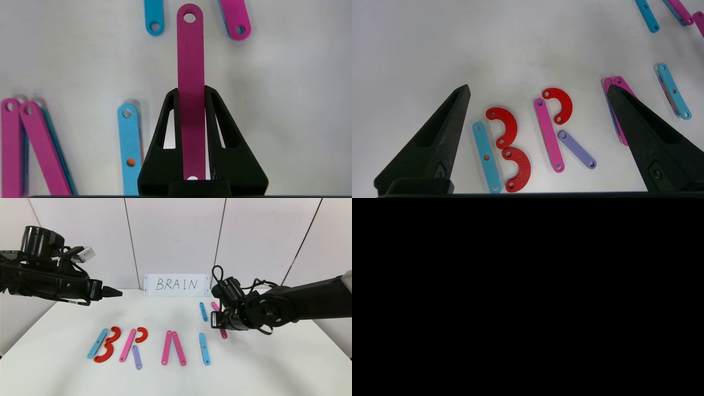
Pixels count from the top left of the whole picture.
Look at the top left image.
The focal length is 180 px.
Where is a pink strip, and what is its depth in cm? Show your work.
Location: (190, 55)
Endpoints: (178, 91), (204, 91)
Apparent size = 204 - 178 = 26 px
Actual size: about 1.8 cm
Depth = focal length * actual size / apparent size = 180 * 1.8 / 26 = 12.5 cm
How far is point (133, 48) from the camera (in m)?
0.185
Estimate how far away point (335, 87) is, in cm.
17.6
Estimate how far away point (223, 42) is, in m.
0.180
